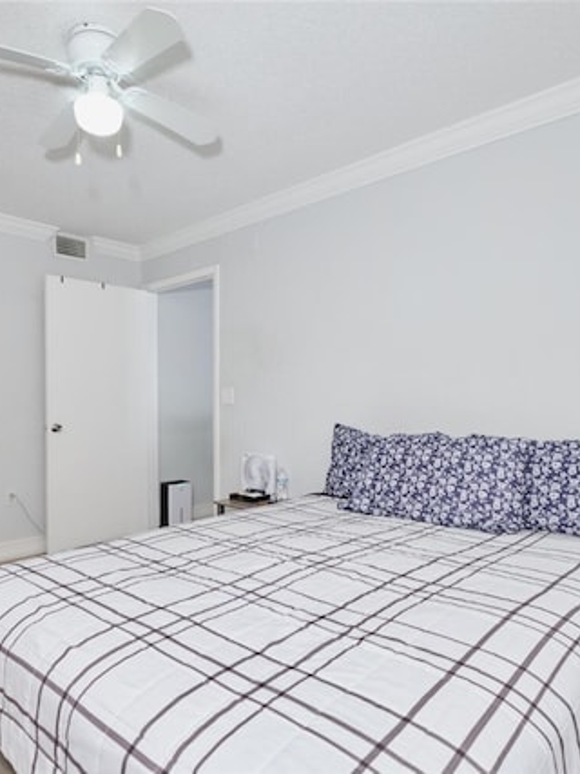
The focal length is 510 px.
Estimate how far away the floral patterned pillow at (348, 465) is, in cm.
270.4
